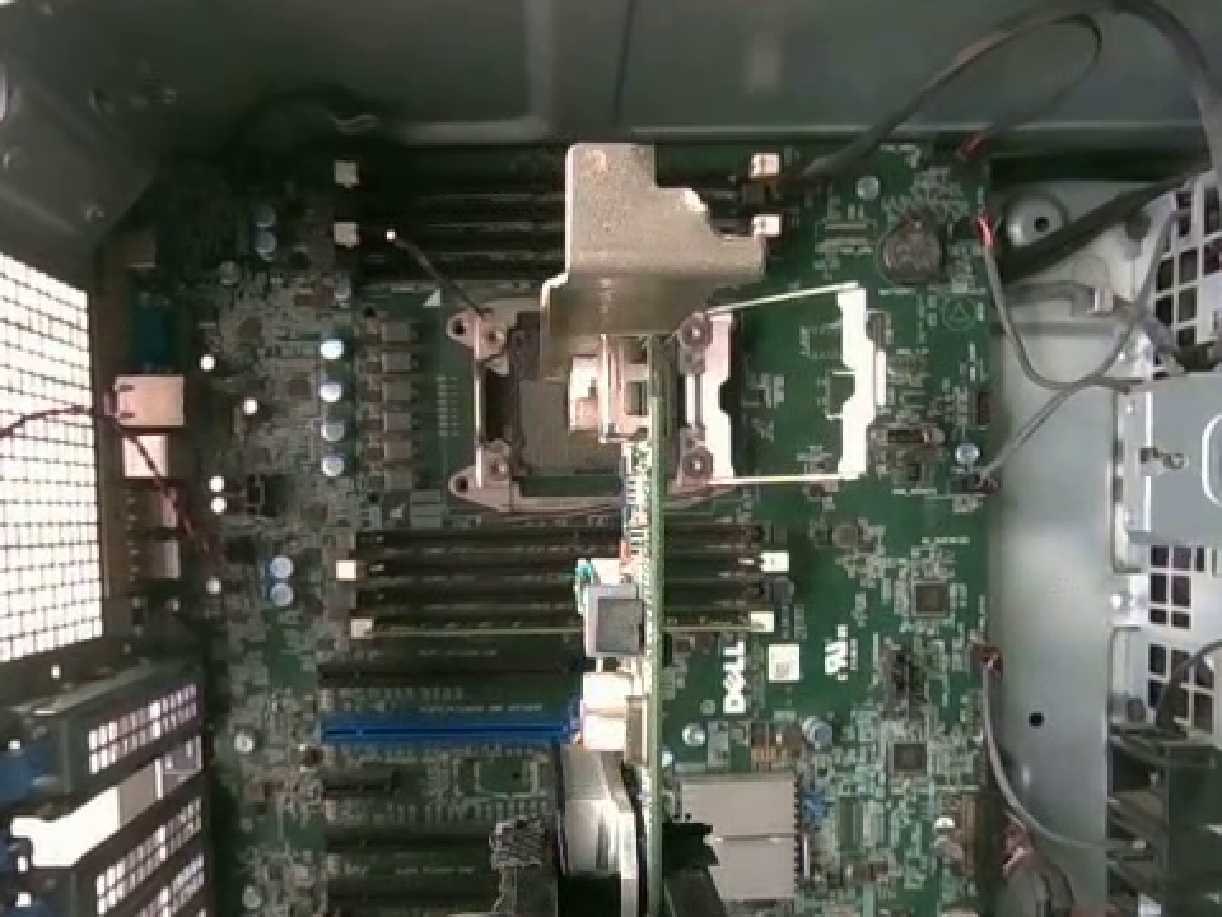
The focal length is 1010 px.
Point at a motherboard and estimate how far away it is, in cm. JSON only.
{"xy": [423, 526], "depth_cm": 36.3}
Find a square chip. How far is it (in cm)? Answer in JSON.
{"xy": [933, 597], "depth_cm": 36.3}
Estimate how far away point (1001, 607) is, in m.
0.379
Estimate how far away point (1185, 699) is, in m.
0.349
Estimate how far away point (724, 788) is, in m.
0.363
